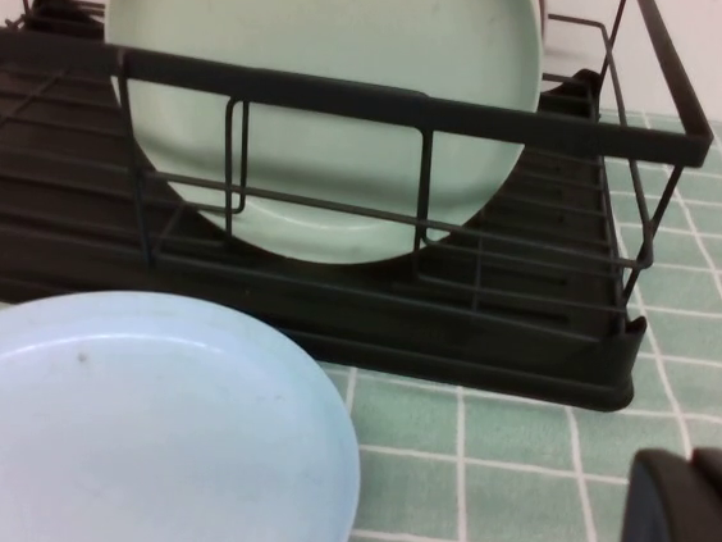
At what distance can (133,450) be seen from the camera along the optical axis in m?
0.306

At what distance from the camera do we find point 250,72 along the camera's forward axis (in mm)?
280

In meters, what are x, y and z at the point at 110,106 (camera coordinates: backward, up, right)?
(-0.512, 0.107, -0.163)

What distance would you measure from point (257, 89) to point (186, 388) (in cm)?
13.2

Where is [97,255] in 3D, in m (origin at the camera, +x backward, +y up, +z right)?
(-0.393, 0.008, -0.132)

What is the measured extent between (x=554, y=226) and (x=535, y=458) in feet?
0.548

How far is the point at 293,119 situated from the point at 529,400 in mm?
178

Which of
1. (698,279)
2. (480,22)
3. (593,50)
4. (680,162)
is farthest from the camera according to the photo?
(593,50)

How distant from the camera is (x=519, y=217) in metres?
0.455

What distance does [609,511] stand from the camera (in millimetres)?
308

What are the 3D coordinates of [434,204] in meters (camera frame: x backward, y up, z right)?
(-0.383, 0.033, 0.036)

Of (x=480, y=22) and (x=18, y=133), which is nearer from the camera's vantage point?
(x=480, y=22)

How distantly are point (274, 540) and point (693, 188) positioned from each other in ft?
1.256

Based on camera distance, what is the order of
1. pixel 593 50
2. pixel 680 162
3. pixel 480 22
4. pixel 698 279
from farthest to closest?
pixel 593 50
pixel 698 279
pixel 480 22
pixel 680 162

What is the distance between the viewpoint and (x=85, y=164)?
0.447 metres

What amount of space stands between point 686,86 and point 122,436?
266mm

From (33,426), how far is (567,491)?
0.710 ft

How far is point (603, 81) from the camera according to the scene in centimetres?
60.0

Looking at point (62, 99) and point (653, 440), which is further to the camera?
point (62, 99)

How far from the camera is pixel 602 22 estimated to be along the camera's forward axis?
1.919 feet

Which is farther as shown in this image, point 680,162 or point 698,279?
point 698,279

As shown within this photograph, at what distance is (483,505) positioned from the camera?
304mm

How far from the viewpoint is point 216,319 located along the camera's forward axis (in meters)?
0.351
